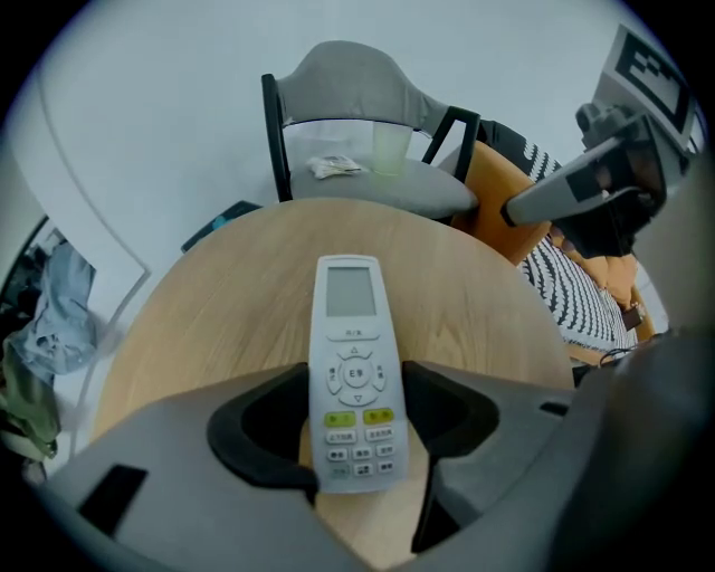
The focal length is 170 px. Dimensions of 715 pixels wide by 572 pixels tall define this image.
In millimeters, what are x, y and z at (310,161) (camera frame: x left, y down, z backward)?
(90, -232, -277)

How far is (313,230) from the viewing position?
181 millimetres

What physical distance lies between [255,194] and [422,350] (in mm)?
853

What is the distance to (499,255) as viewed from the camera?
0.20 metres

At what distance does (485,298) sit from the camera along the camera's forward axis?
0.15 m

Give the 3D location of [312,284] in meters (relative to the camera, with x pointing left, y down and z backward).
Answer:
(0.039, 0.002, -0.143)

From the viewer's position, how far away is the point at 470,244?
0.20 m

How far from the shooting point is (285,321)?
0.12m

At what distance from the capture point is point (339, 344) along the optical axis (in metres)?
0.10

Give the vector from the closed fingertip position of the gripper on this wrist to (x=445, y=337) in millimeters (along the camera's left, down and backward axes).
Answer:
(-65, -7, -17)

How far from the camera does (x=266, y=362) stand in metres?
0.10

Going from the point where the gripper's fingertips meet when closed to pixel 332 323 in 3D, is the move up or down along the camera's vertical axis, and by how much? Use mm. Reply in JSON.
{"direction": "up", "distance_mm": 28}

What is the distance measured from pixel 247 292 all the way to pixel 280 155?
27.0cm

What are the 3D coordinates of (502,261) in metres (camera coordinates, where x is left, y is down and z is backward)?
(-0.198, -0.028, -0.188)

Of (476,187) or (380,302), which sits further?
(476,187)

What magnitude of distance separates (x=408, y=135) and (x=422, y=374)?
1.236 ft

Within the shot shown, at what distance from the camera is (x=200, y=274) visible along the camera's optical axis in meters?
0.14

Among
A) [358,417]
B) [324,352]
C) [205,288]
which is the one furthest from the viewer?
[205,288]

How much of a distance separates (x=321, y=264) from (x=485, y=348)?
0.16m

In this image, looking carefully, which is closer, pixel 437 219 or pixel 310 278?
pixel 310 278

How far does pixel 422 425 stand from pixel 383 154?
38.4cm

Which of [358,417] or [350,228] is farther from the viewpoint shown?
[350,228]

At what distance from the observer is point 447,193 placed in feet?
0.97

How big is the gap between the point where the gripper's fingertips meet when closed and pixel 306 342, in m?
0.05

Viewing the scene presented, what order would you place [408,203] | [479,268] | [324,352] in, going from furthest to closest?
[408,203]
[479,268]
[324,352]

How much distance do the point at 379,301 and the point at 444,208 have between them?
0.26 metres

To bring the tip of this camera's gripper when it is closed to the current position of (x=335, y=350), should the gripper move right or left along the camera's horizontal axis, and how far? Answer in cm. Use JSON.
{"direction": "left", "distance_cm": 2.1}
